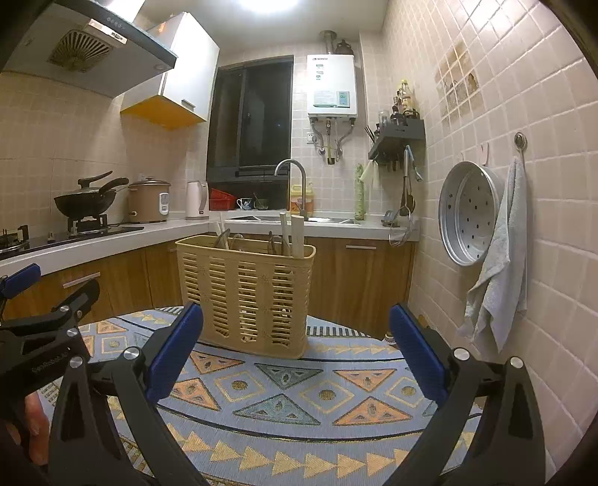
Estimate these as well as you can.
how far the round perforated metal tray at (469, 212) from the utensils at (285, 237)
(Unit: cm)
about 55.5cm
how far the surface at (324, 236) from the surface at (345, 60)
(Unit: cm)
about 132.3cm
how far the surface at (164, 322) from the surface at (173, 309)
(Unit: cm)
about 4.9cm
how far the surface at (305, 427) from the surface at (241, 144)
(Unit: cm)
about 183.6cm
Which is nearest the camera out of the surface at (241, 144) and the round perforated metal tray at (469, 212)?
the round perforated metal tray at (469, 212)
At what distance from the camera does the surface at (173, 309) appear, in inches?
about 14.7in
